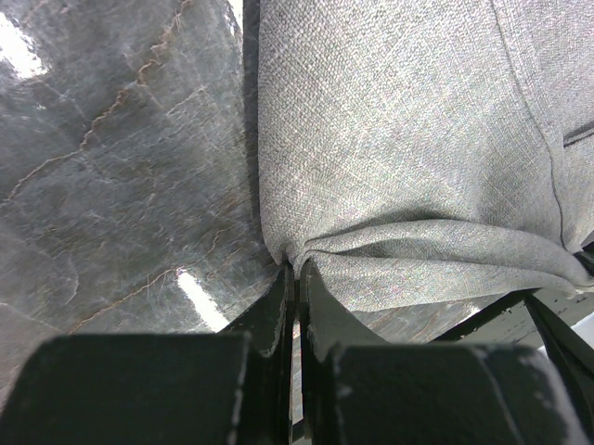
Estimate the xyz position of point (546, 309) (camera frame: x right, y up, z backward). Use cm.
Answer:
(16.7, -5.8, -24.6)

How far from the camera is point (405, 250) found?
172 millimetres

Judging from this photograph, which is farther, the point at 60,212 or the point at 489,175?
the point at 489,175

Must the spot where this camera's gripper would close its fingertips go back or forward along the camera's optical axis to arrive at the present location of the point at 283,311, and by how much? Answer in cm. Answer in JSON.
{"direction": "back", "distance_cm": 5.6}

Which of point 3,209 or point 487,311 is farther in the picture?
point 487,311

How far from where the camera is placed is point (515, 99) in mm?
156

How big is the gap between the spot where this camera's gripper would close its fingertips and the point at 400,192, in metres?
0.055

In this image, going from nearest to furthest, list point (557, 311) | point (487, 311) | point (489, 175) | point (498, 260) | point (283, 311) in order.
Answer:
point (283, 311) → point (489, 175) → point (498, 260) → point (487, 311) → point (557, 311)

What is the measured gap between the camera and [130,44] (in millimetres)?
87

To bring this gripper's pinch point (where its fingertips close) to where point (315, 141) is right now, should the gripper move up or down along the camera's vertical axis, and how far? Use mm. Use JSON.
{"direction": "up", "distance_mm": 47}

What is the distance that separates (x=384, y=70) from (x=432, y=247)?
0.093 meters

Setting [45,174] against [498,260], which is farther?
[498,260]

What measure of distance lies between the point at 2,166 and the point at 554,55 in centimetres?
19.9

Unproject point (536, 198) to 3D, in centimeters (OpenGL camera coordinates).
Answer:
(13.5, 1.5, -20.8)

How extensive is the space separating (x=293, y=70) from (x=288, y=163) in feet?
0.096

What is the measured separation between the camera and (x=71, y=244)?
0.108 meters

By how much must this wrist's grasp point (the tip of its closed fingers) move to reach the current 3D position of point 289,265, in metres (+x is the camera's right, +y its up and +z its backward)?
(-0.003, 0.003, 0.011)

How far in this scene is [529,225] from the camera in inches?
8.74

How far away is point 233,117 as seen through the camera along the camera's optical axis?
108 mm

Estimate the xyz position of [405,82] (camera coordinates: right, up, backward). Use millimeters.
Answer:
(36, 50, -127)

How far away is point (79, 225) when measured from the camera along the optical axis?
0.106m

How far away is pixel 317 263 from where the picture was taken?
151 mm

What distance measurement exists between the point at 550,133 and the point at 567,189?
0.187ft

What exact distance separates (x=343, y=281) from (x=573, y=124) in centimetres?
14.3

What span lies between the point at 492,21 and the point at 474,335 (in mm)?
228

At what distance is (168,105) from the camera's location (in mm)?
98

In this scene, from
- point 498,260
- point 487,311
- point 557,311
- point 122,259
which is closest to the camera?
point 122,259
